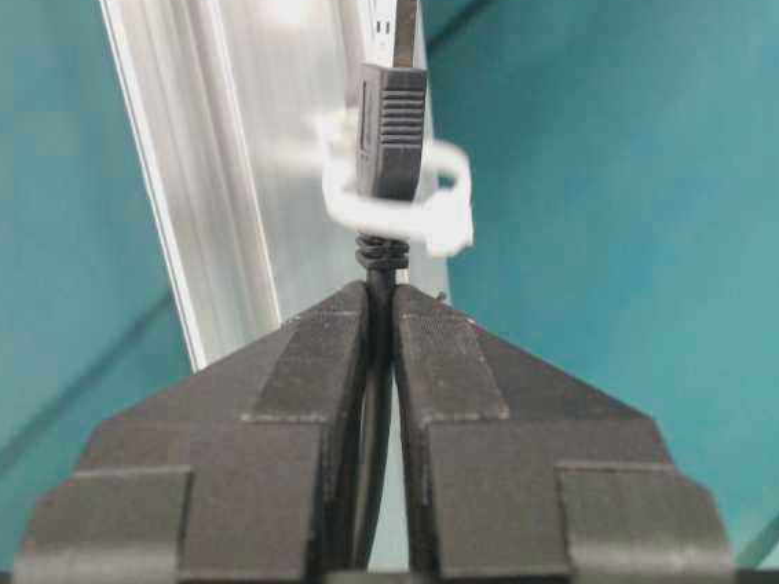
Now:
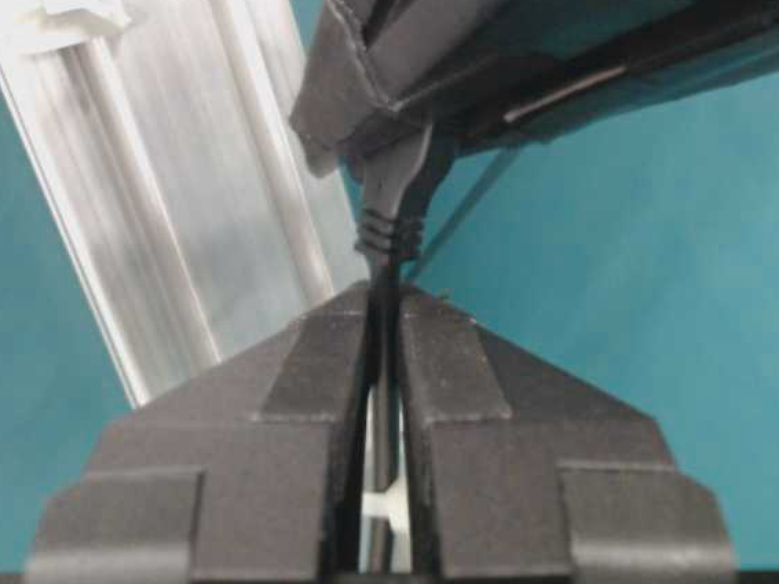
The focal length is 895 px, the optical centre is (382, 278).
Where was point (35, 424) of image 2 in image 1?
[17, 125]
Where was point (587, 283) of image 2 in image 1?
[654, 105]
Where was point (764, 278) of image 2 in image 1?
out of view
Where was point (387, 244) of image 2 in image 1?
moved
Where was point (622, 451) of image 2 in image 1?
on the gripper
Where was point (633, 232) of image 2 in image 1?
[718, 58]
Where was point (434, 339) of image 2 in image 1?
on the gripper
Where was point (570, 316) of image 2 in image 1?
[629, 139]
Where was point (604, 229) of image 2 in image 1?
[687, 47]
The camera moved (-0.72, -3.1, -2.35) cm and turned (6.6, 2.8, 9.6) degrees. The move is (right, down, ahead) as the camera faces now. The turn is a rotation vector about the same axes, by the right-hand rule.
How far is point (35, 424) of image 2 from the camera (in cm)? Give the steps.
Match in image 1: (17, 125)
Lens distortion: small
Corrected for the turn = (17, 125) rotated by (-6.6, -2.8, -9.6) degrees = (-44, 294)
Shift in y = 294 − 424 = -130 px
Pixels from centre = 294 − 278 = 16 px
Depth = (focal length × move down − pixels from centre × move ahead) ÷ shift = (895 × (-3.1) − 16 × (-2.35)) ÷ (-130) = (-2774.5 − (-37.6)) ÷ (-130) = -2736.9 ÷ (-130) = 21.1 cm
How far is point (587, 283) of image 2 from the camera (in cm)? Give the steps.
Match in image 1: (654, 105)
Lens distortion: small
Corrected for the turn = (654, 105) rotated by (-6.6, -2.8, -9.6) degrees = (580, 173)
Shift in y = 173 − 283 = -110 px
Pixels from centre = 173 − 278 = -105 px
Depth = (focal length × move down − pixels from centre × move ahead) ÷ shift = (895 × (-3.1) − (-105) × (-2.35)) ÷ (-110) = (-2774.5 − 246.75) ÷ (-110) = -3021.25 ÷ (-110) = 27.5 cm
